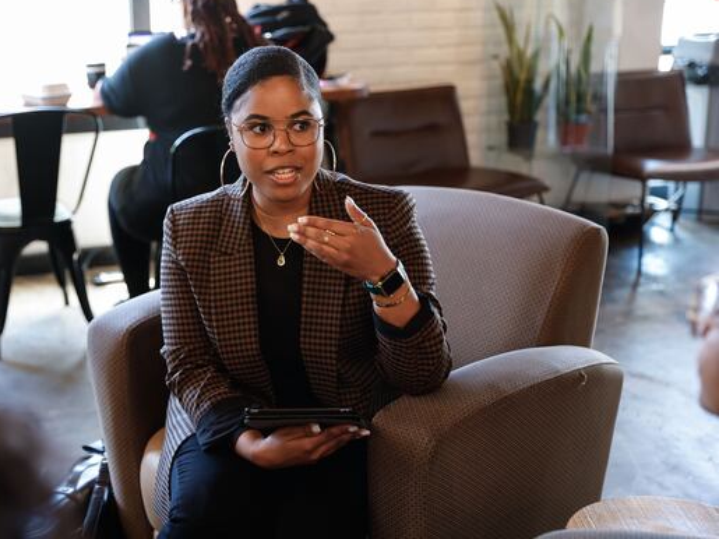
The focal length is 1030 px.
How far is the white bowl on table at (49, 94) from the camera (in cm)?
362.9
